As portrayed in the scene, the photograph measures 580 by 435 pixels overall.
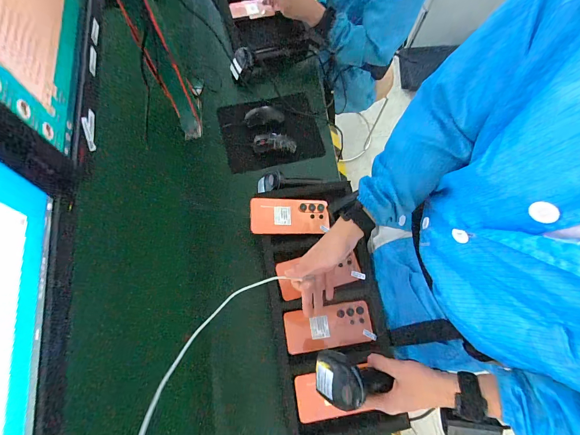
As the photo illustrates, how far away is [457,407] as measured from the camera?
0.398 meters

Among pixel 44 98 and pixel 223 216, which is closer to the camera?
pixel 44 98

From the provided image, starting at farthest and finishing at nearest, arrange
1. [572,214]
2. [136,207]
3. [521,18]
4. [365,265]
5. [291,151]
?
[291,151], [136,207], [365,265], [521,18], [572,214]

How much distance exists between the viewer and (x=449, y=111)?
36.7 cm

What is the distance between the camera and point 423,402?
0.405 metres

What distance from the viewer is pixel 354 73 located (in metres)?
1.048

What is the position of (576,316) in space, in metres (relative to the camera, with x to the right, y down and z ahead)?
(0.238, 0.082, 0.241)

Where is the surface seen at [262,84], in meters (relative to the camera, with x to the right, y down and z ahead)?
(-0.080, -0.389, 0.848)

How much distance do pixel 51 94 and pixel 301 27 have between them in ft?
2.568

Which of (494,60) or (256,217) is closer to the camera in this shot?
(494,60)

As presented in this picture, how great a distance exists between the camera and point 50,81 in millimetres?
238

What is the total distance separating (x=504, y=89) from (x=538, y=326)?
9.11 inches

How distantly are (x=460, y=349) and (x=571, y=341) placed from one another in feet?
0.712

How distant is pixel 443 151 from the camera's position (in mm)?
389

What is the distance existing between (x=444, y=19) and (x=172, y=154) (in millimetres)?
1461

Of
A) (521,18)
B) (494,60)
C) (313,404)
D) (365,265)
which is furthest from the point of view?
(365,265)

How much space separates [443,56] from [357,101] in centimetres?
77.2

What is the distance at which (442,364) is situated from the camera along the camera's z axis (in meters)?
0.475

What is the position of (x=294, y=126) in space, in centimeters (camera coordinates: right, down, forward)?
(1.3, -24.9, 79.7)

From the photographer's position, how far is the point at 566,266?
0.217m

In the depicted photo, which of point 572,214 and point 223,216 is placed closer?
point 572,214

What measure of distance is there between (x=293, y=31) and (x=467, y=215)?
761 millimetres

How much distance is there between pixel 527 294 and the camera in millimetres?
281
